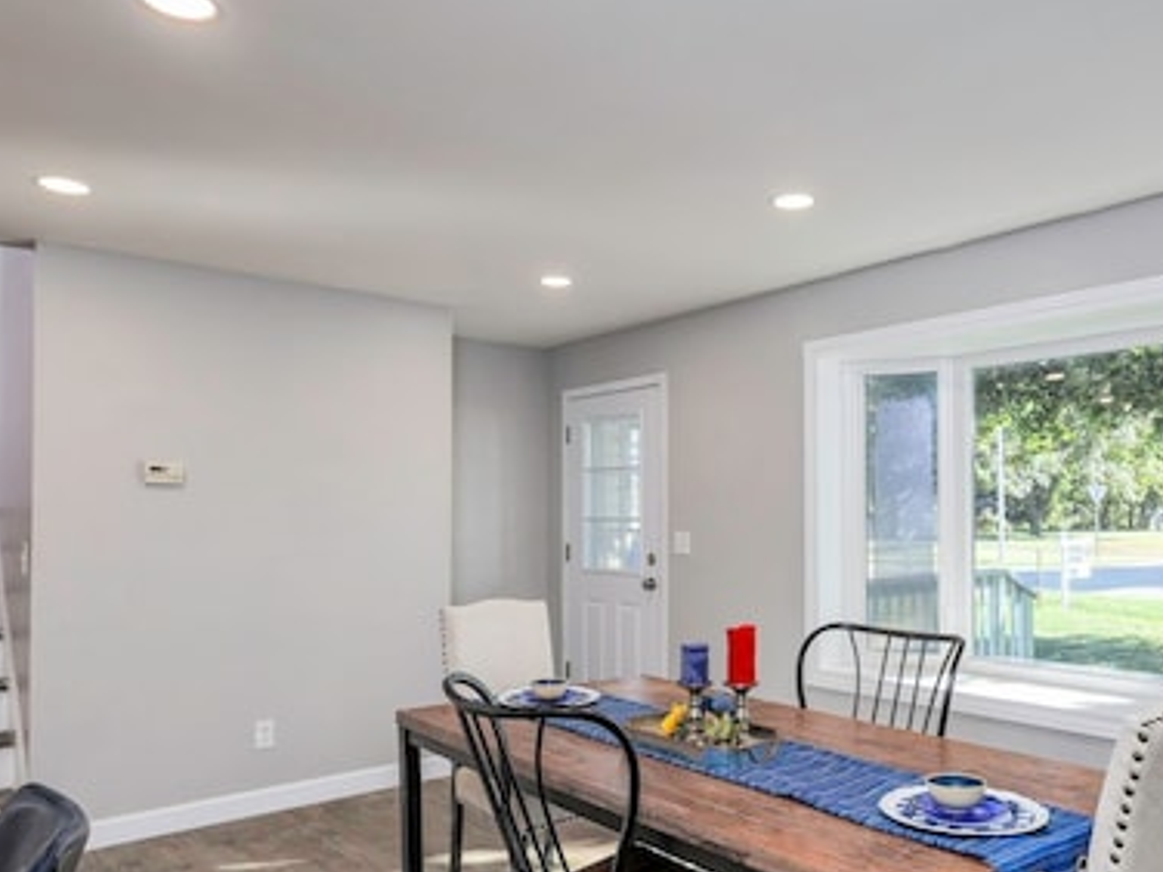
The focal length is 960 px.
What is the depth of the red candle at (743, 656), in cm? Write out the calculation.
Endpoints: (741, 623), (741, 689)
Physical size ≈ 16.7 cm
Size in pixels = 689 - 623 = 66 px
Depth = focal length · physical size / size in pixels = 960 · 16.7 / 66 = 242.9 cm
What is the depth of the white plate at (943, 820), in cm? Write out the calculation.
Endpoints: (877, 805), (1051, 818)
Physical size ≈ 33.7 cm
Size in pixels = √((1051 - 877)² + (818 - 805)²) = 174 px
Depth = focal length · physical size / size in pixels = 960 · 33.7 / 174 = 185.9 cm
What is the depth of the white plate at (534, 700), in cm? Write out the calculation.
Endpoints: (499, 695), (601, 696)
Physical size ≈ 30.5 cm
Size in pixels = √((601 - 499)² + (696 - 695)²) = 102 px
Depth = focal length · physical size / size in pixels = 960 · 30.5 / 102 = 287.1 cm
